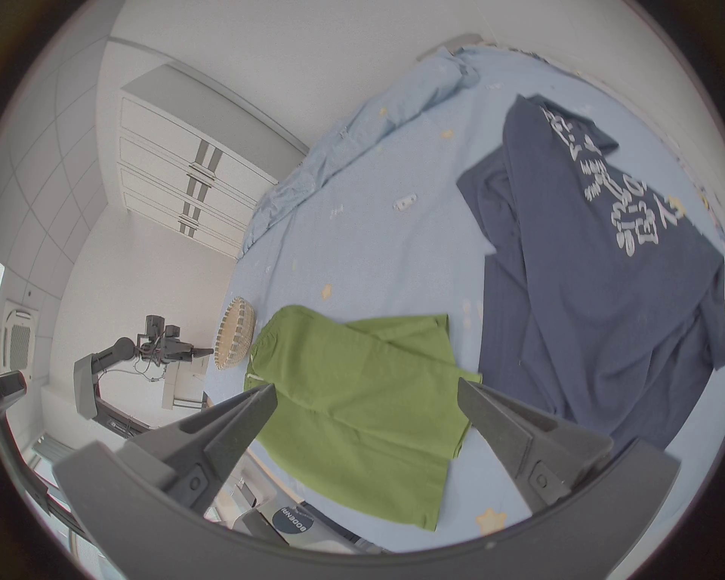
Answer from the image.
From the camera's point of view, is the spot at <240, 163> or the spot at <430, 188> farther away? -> The spot at <240, 163>
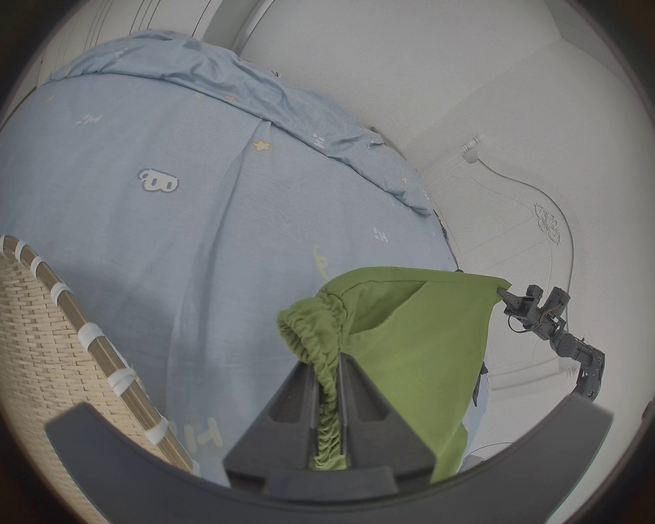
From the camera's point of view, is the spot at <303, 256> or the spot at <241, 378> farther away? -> The spot at <303, 256>
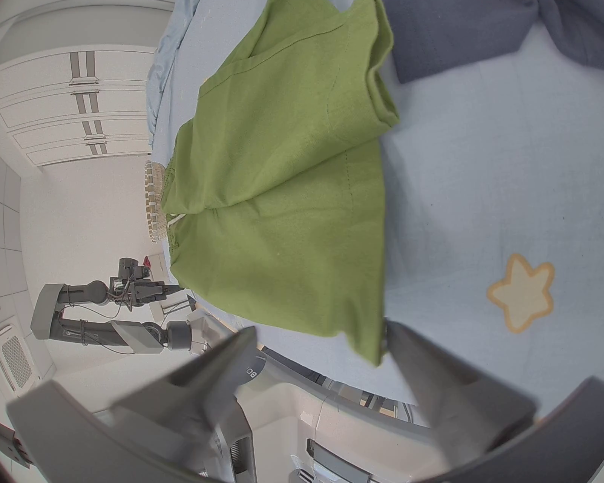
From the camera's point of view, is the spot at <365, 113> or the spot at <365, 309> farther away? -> The spot at <365, 309>
